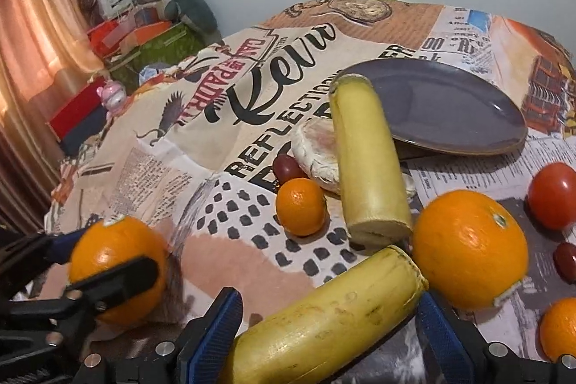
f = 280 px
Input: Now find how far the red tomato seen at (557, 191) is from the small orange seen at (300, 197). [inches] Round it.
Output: 7
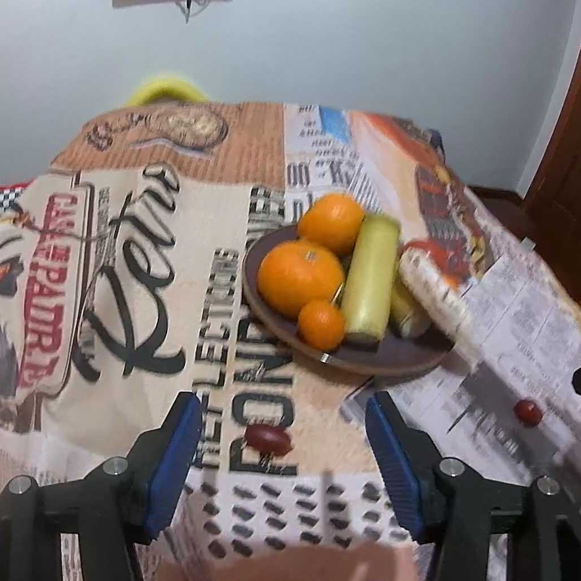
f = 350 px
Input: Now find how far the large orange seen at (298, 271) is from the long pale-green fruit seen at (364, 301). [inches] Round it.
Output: 2
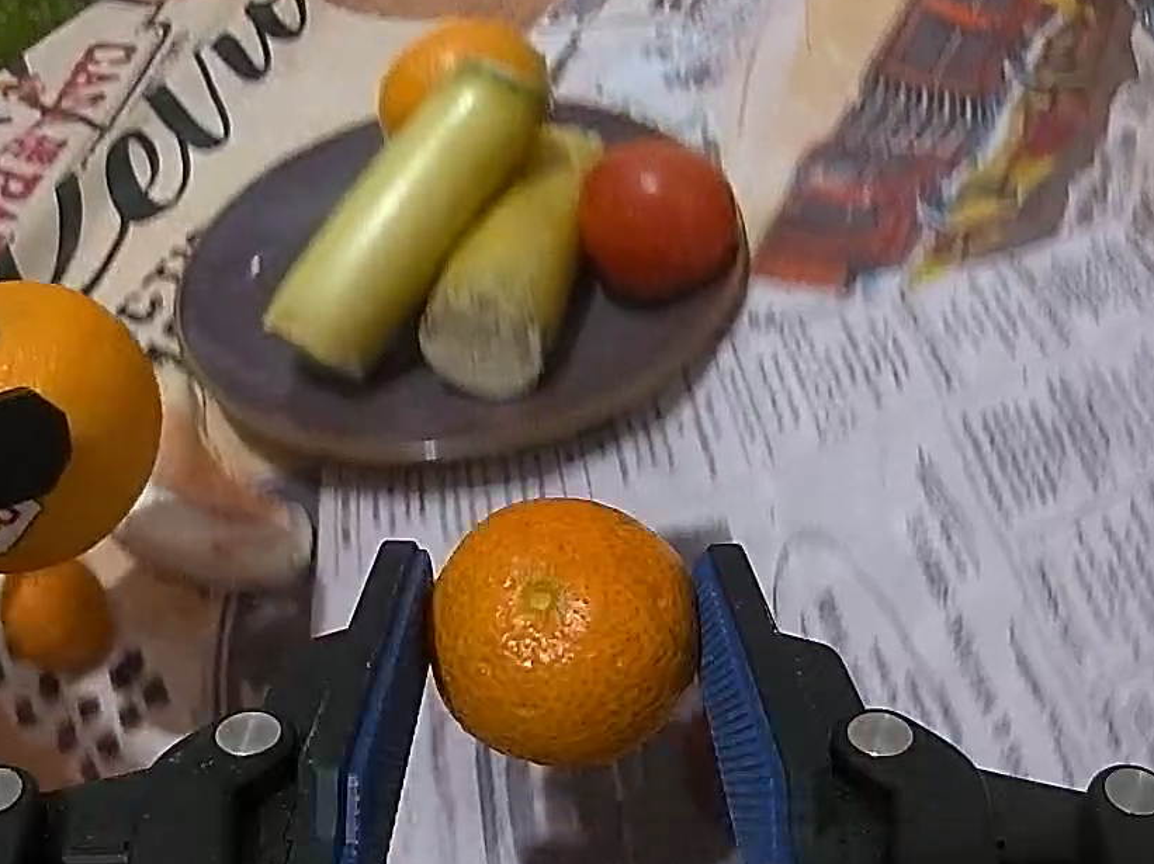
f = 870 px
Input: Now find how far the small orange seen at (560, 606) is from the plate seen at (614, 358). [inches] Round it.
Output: 6
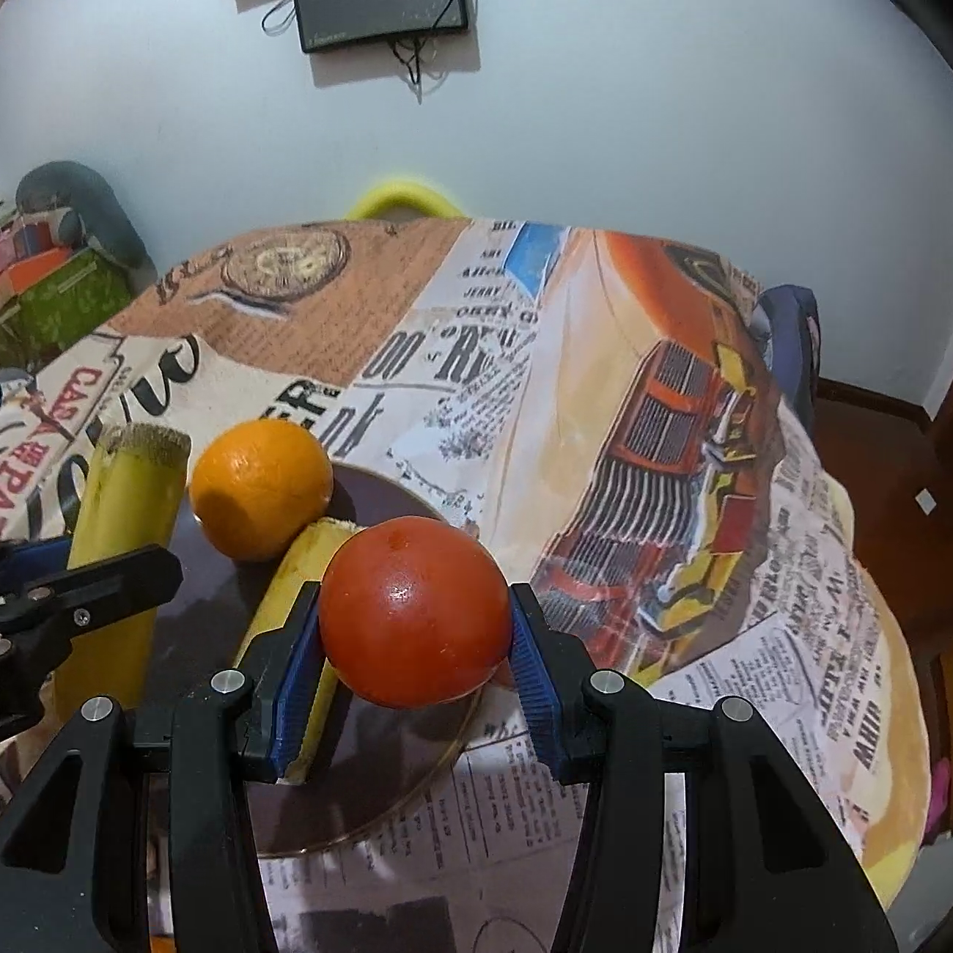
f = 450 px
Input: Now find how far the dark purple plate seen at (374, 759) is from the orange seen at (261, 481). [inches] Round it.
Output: 4
